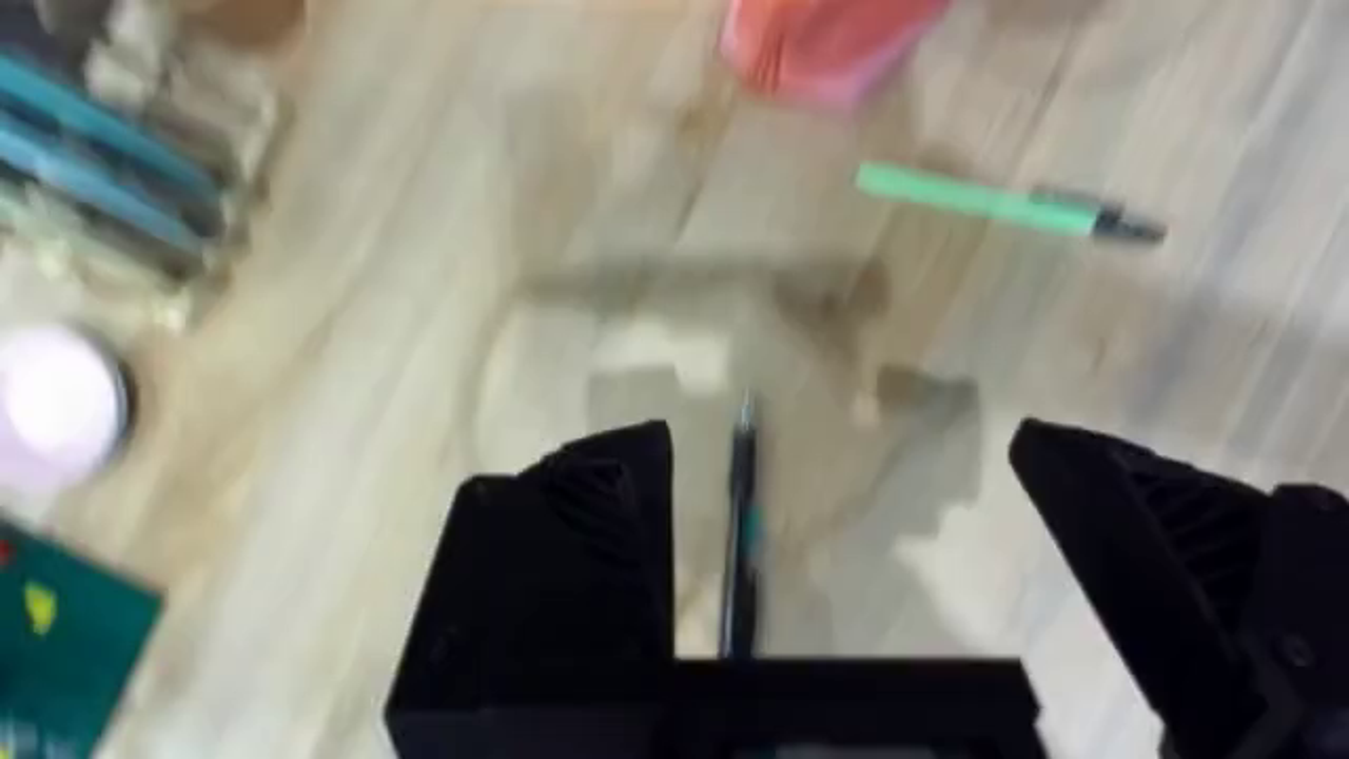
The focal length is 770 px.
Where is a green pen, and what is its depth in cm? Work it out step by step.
Location: (1069, 213)
Edge pixels: (856, 181), (1164, 229)
Span in the image = √((1164 − 856)² + (229 − 181)²) = 312 px
Real span ≈ 14.9 cm
Distance from the camera = focal length × real span ÷ span in the image = 770 × 14.9 ÷ 312 = 36.8 cm
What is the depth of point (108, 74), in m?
0.384
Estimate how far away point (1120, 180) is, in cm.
37.1
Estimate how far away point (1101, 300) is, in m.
0.370
